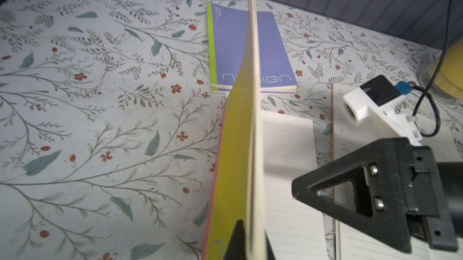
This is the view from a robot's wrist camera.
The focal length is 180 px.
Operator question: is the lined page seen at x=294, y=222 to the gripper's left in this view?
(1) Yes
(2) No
(2) No
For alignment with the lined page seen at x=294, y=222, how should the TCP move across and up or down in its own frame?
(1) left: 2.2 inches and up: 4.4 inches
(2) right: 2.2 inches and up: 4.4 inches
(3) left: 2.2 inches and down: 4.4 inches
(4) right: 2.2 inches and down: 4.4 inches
(4) right: 2.2 inches and down: 4.4 inches
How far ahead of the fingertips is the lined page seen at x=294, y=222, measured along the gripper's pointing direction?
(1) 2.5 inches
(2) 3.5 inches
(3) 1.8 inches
(2) 3.5 inches
